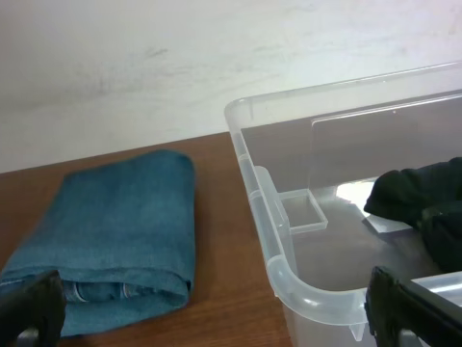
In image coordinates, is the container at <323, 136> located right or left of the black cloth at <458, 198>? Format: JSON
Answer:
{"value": "left"}
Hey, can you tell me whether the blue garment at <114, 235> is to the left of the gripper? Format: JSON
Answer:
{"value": true}
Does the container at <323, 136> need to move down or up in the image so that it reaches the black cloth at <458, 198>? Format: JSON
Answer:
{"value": "down"}
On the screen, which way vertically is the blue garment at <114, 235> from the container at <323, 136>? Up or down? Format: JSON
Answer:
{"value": "down"}
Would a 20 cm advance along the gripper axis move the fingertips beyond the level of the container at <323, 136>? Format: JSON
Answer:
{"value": false}
